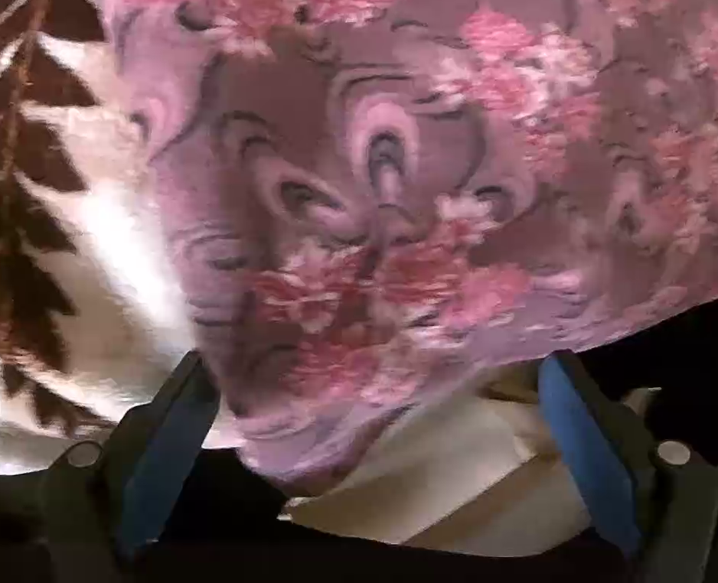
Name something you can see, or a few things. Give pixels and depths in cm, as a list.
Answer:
- purple-pink floral garment [404,97]: 11.6 cm

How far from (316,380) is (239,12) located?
95mm

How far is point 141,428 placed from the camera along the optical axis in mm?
82

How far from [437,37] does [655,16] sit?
10.9cm

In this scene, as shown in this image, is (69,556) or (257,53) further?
(257,53)

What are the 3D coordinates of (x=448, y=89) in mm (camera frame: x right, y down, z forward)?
(24, -55, 119)

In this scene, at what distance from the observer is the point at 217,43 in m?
0.098

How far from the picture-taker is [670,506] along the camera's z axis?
57 millimetres

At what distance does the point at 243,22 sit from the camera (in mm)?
100

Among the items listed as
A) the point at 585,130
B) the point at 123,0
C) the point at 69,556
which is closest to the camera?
the point at 69,556

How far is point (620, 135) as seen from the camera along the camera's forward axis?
0.137 metres

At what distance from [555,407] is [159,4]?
0.445 ft

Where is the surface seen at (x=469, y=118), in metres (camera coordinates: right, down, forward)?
(0.031, -0.048, 0.121)

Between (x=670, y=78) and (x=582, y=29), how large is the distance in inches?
1.95

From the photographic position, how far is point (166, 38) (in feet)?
0.309

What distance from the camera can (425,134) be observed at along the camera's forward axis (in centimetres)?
11.8

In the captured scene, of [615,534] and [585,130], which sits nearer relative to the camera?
[615,534]

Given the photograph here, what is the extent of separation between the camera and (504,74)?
123 mm
